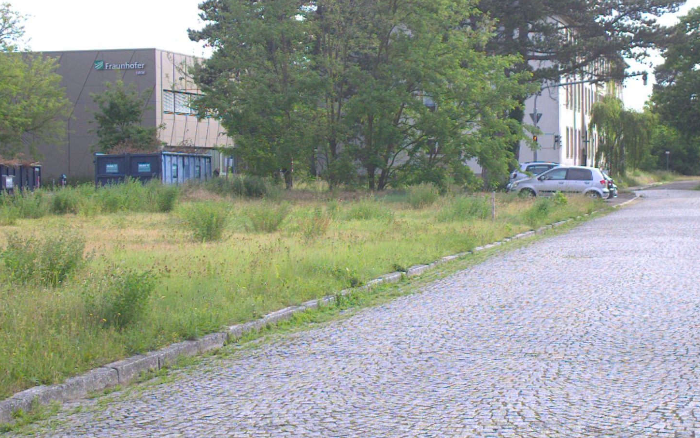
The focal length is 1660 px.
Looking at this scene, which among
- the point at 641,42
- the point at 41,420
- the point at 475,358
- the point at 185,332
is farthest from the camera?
the point at 641,42

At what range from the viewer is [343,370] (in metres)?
12.7

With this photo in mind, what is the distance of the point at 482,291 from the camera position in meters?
20.6

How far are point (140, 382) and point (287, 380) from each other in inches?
50.0

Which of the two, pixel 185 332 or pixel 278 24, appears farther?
pixel 278 24

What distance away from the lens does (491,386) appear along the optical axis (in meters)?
11.4

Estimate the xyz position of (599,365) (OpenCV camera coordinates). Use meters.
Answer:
(1.91, 1.11, 12.68)

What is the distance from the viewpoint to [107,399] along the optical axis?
458 inches

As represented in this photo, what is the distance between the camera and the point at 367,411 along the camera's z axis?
34.1 feet

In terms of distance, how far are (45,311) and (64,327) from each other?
559 millimetres

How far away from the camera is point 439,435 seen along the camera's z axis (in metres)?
9.29

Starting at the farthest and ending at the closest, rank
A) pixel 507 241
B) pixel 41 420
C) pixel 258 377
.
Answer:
1. pixel 507 241
2. pixel 258 377
3. pixel 41 420

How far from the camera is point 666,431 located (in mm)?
9402

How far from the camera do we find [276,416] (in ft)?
33.4

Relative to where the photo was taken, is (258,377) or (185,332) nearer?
(258,377)

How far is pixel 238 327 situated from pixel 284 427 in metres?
5.90

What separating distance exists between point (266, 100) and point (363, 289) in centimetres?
4187

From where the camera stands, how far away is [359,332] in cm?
1563

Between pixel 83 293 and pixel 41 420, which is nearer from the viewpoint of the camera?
pixel 41 420

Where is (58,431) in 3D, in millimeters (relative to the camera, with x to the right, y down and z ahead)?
(-1784, 1292, 10109)

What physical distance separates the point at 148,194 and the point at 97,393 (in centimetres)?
3754

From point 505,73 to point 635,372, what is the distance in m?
52.0

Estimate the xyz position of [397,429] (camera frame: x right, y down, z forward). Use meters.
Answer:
(0.27, 1.19, 9.48)
